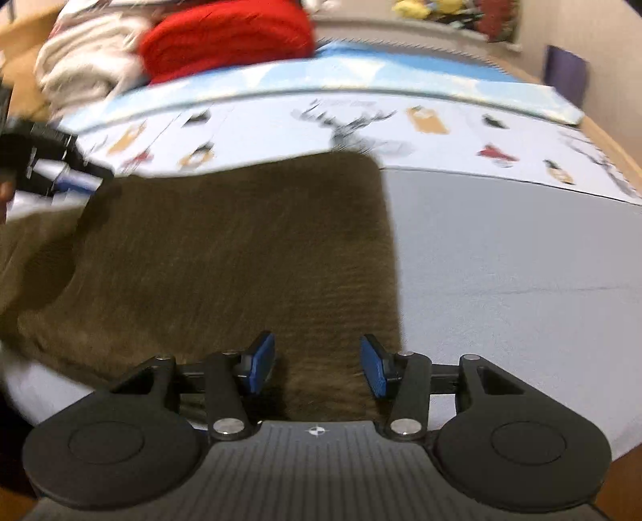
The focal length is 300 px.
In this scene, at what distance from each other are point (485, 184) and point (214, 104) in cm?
57.2

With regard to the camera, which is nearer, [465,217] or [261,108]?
[465,217]

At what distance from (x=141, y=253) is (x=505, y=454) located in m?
0.277

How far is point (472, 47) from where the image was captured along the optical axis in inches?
38.92

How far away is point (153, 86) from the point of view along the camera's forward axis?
768 millimetres

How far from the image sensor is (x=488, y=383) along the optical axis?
77 millimetres

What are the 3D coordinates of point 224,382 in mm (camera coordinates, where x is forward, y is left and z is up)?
(78, 27, -31)

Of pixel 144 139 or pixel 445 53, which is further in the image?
pixel 445 53

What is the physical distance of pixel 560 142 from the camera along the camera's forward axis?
17.69 inches

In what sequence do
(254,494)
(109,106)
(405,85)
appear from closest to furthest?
1. (254,494)
2. (405,85)
3. (109,106)

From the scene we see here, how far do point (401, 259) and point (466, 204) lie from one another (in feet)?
0.417

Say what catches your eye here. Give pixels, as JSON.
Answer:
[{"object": "pants", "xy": [225, 256]}]

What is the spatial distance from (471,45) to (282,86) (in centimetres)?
109.4

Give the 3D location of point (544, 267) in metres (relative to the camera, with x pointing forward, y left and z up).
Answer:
(0.247, -0.232, 0.004)

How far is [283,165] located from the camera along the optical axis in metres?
0.286

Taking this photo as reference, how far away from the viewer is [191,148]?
42.4 cm

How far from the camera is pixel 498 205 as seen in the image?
12.16 inches

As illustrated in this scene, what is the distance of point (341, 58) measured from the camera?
0.734 metres
